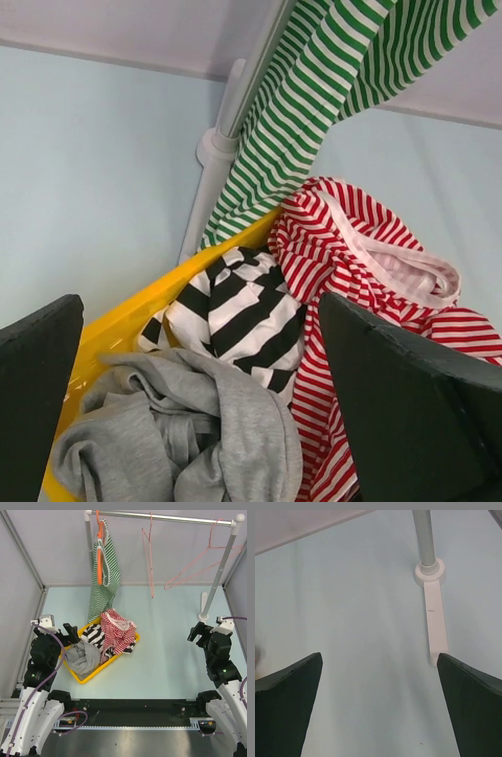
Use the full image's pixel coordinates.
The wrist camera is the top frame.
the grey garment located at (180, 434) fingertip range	21.2 cm
